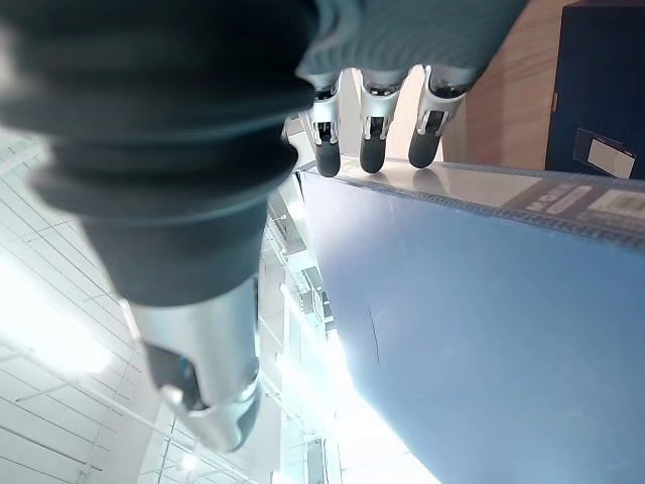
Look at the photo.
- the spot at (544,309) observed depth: 9 centimeters
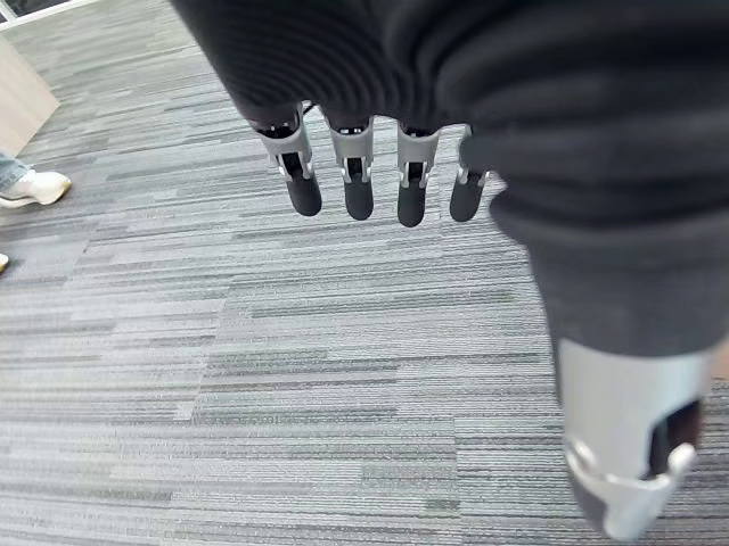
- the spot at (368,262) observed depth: 62 centimeters
